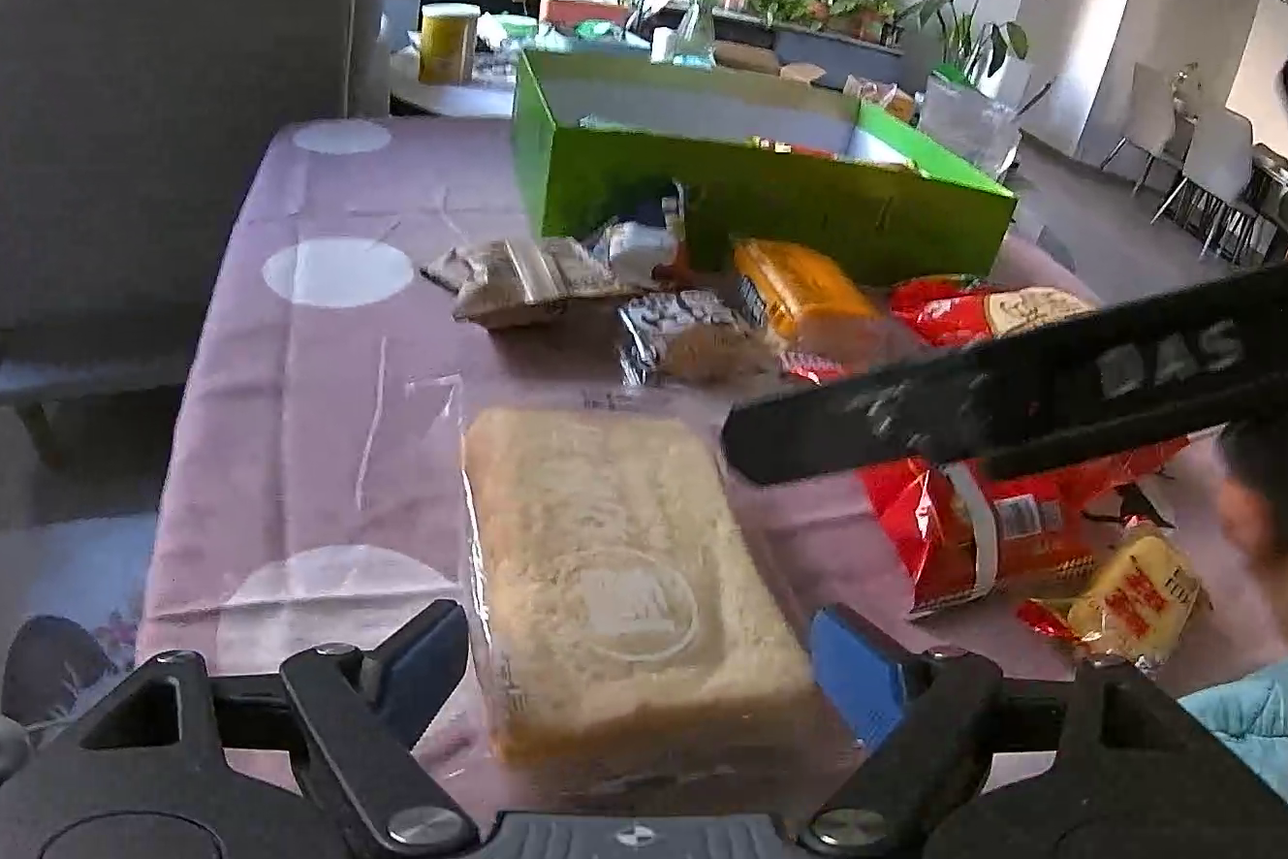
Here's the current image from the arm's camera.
What are the camera-frame x, y, z coordinates of the bagged bread loaf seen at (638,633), in centimetres? The axes are x right, y down, z forward.
Answer: 0.1, 3.9, 14.8
Identify the yellow snack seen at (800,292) and give its position relative to the camera as x, y, z in centimetres, using the axes x right, y down, z forward.
Answer: 6.7, -6.1, 28.2
